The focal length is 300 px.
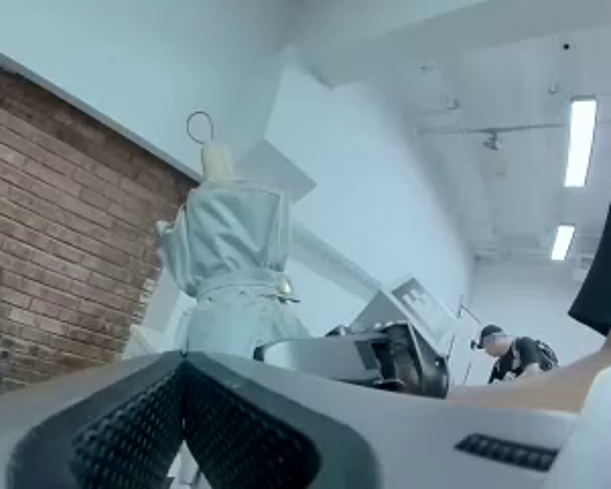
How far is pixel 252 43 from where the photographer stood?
141.6 centimetres

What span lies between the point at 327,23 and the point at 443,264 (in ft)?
12.112

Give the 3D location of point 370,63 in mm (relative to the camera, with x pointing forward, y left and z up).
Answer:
(1408, -363, 850)

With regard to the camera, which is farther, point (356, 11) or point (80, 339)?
point (356, 11)

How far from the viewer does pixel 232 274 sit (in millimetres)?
210

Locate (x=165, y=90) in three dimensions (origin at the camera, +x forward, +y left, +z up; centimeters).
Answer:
(105.0, 53.2, 63.3)

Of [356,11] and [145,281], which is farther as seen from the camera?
[356,11]

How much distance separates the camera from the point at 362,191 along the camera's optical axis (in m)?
2.323

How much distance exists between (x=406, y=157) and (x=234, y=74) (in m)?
2.160

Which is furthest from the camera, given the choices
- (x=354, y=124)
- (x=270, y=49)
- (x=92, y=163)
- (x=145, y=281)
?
(x=354, y=124)

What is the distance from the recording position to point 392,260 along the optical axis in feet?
9.395

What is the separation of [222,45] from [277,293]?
147.4 cm

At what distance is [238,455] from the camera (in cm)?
8.5

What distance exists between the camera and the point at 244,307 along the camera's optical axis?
19.8 centimetres

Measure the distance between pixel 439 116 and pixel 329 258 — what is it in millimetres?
1958

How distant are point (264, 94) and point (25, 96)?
1.024 meters

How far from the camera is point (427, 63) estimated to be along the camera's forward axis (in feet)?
4.407

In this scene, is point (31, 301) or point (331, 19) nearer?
point (31, 301)

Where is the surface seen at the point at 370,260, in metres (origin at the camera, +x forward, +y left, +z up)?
(2.498, -0.500, -0.126)

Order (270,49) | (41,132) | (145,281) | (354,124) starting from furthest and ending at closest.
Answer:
1. (354,124)
2. (270,49)
3. (145,281)
4. (41,132)

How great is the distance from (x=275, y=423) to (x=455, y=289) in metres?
5.800

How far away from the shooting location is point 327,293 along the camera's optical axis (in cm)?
220.5

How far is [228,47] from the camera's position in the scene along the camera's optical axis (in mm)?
1290
